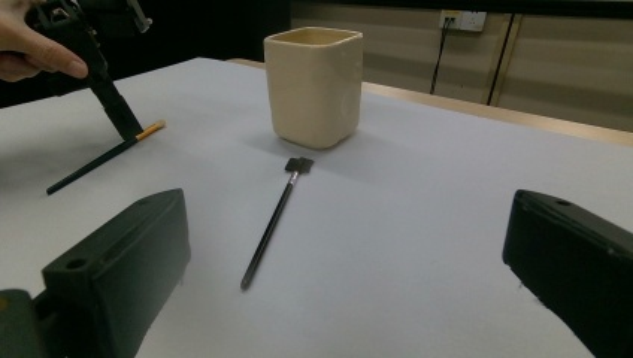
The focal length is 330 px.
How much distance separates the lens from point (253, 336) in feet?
0.60

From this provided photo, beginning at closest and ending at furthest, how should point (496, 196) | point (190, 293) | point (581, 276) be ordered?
1. point (581, 276)
2. point (190, 293)
3. point (496, 196)

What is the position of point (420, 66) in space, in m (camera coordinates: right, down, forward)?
(0.476, -0.510, 1.477)

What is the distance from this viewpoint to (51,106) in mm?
491

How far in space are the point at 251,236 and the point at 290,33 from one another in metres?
0.23

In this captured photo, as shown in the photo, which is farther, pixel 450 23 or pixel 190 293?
pixel 450 23

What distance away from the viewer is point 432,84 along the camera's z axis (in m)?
1.49

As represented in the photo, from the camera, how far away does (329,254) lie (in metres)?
0.23

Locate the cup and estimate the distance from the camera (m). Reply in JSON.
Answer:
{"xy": [314, 85], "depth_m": 0.306}

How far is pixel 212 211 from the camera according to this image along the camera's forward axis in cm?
27.4

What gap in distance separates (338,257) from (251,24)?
3.949 ft

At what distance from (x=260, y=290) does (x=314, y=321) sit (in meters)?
0.04

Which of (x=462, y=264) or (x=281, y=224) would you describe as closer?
(x=462, y=264)

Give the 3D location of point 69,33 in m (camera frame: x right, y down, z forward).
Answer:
(-0.221, -0.129, 0.288)

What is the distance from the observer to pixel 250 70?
615 millimetres

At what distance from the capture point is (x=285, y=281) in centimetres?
21.2

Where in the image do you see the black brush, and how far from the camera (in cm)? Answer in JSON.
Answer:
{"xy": [272, 224], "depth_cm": 25.4}

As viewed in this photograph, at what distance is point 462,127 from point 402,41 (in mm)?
1233

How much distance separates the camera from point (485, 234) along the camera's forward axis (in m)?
0.24
